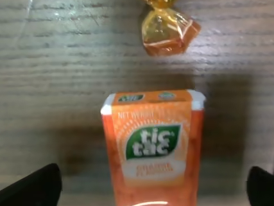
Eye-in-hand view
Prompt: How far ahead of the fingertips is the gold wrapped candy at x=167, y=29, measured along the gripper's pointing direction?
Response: About 1.0 cm along the axis.

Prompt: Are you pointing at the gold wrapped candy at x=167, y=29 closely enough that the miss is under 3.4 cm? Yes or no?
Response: No.

